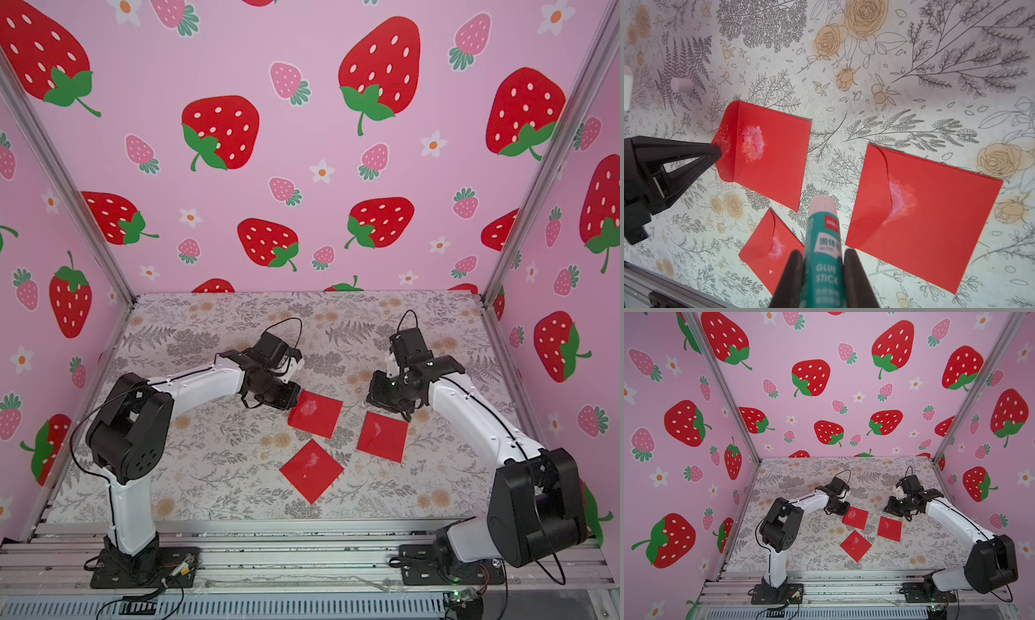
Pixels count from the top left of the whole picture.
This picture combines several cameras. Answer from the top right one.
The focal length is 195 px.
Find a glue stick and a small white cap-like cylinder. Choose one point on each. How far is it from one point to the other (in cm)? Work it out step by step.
Glue stick: at (822, 233), depth ≈ 8.5 cm
Small white cap-like cylinder: at (681, 84), depth ≈ 28.1 cm
Gap in the image plane ≈ 23.8 cm
Depth gap = 28.1 - 8.5 = 19.6 cm
Straight-line distance = √(gap in the image plane² + depth gap²) = √(23.8² + 19.6²) = 30.8 cm
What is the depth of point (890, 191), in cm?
19.2
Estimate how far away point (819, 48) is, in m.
0.198
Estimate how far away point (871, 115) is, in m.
0.188
